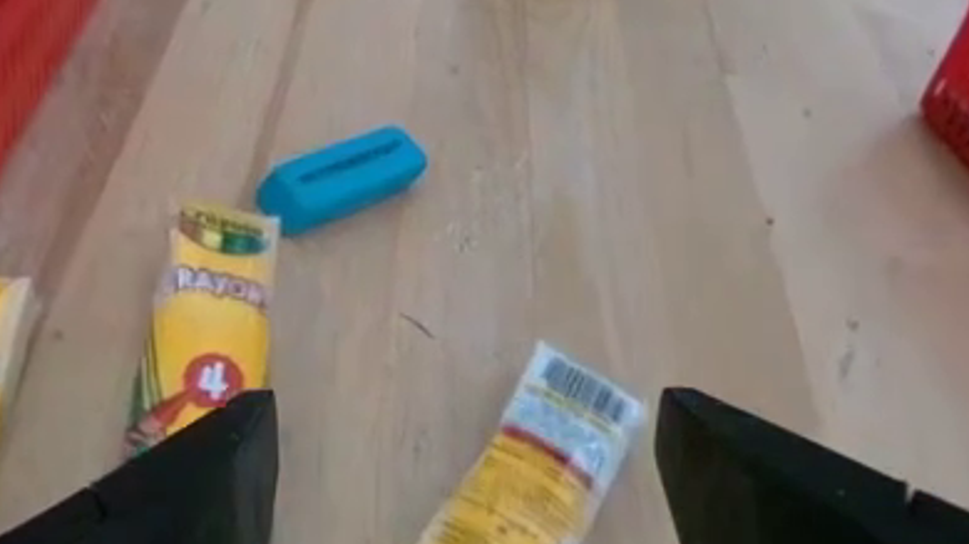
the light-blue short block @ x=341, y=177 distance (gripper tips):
0.16m
